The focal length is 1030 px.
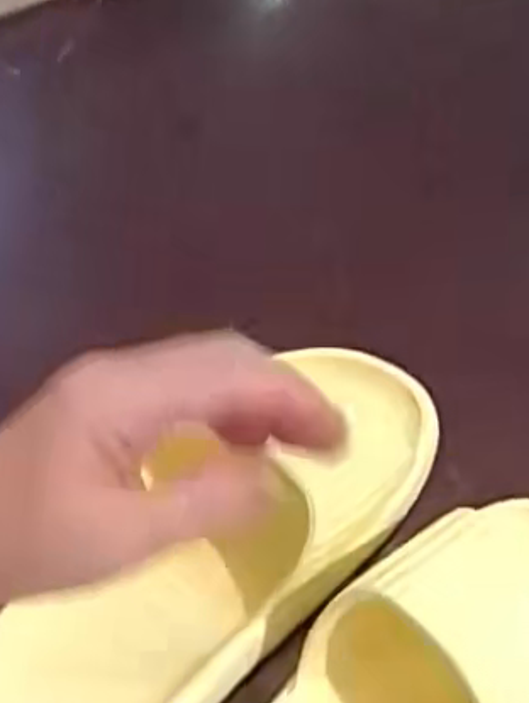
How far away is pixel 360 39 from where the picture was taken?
0.954m

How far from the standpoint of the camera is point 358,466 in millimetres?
427

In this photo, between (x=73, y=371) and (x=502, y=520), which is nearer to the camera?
(x=73, y=371)

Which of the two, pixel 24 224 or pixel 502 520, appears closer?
pixel 502 520

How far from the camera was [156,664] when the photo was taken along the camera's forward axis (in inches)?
15.64

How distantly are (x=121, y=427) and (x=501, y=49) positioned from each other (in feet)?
2.663

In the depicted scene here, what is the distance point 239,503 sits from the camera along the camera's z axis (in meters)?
0.302

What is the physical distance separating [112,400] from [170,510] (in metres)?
0.036

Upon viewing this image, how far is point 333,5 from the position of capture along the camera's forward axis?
2.984 ft

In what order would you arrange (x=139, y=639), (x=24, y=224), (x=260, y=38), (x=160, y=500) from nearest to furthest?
(x=160, y=500) < (x=139, y=639) < (x=24, y=224) < (x=260, y=38)

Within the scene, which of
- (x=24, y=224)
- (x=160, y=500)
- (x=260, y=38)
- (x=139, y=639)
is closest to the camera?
(x=160, y=500)

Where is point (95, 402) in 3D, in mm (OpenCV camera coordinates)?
(-50, 15, 302)

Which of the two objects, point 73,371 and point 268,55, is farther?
point 268,55

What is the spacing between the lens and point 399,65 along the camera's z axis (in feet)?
3.246

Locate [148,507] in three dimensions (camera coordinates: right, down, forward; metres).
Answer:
(-0.034, 0.045, 0.299)

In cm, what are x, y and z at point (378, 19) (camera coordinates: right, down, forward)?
(10.3, -30.0, 92.7)

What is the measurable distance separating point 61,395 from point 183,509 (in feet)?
0.163

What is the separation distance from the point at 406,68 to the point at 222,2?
0.218 meters

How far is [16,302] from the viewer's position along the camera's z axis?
858 millimetres

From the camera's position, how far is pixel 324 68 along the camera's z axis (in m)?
0.988

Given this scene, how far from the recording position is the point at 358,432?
435 millimetres

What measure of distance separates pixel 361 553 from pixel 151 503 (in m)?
0.160

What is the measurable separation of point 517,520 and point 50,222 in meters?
0.505
